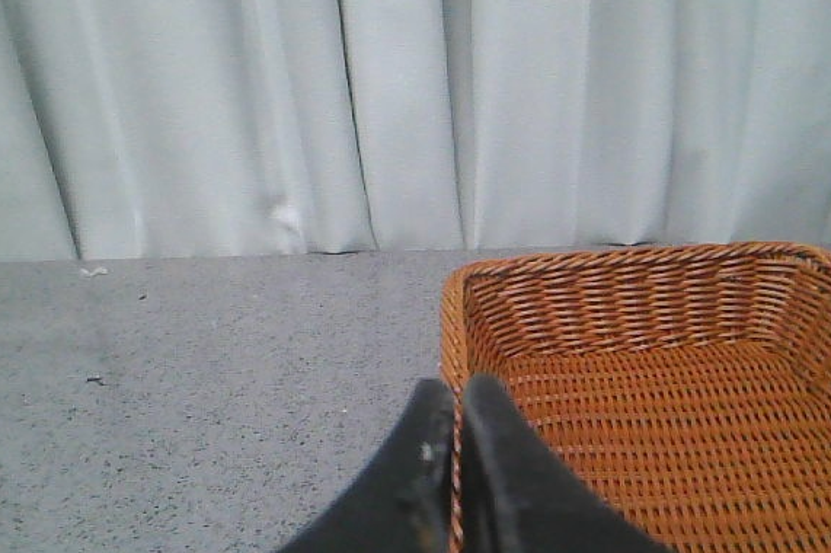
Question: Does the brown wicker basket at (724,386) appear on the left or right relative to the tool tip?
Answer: Right.

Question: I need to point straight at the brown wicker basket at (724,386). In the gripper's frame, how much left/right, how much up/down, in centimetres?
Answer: 16 centimetres to the right; 14 centimetres down.

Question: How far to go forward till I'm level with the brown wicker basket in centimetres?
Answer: 26 centimetres.

